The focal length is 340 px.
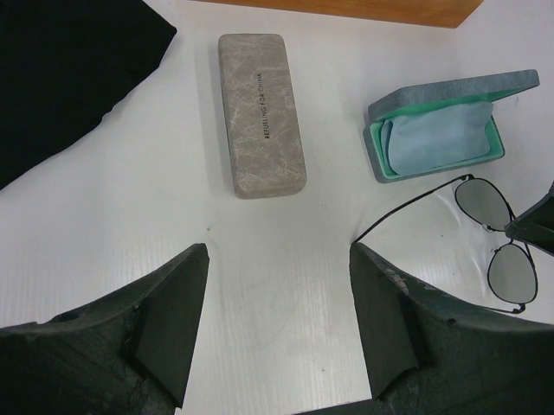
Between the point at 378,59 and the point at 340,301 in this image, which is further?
the point at 378,59

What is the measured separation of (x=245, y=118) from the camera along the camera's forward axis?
0.310 meters

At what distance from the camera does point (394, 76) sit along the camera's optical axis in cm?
39.3

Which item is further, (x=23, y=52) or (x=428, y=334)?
(x=23, y=52)

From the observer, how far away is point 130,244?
0.301 metres

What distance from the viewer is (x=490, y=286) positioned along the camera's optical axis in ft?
1.201

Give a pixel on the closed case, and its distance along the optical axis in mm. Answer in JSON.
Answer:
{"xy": [260, 112], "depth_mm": 314}

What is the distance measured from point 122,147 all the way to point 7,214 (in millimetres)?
110

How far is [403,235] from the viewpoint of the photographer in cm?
35.7

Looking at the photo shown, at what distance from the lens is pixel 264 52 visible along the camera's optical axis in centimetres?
32.7

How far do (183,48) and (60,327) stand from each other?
0.345 meters

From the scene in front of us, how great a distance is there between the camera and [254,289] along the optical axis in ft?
1.036

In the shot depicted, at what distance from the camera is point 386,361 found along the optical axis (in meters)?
0.096

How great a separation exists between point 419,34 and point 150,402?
0.467 meters

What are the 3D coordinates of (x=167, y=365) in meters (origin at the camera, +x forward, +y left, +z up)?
(0.095, 0.033, -0.045)

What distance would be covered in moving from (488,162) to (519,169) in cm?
4.5

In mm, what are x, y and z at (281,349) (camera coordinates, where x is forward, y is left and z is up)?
(310, 0, -132)

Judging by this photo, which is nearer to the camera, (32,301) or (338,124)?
(32,301)
